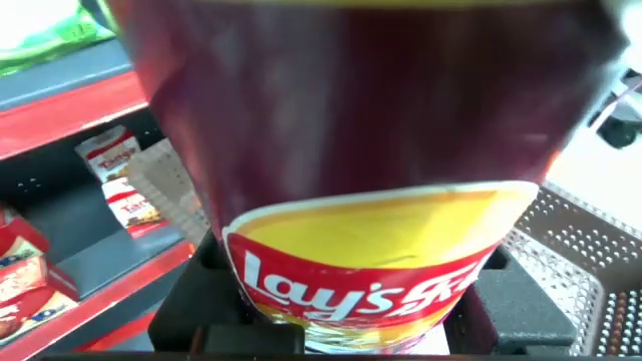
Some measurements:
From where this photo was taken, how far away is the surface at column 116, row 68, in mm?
Close to 352 millimeters.
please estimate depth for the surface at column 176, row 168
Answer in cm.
Approximately 41.2 centimeters.
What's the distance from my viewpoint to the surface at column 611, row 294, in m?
Around 0.449 meters.
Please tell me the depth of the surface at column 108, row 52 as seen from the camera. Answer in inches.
Maybe 14.4 inches.
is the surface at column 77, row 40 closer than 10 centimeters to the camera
Nope
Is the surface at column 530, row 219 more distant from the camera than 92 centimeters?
Nope
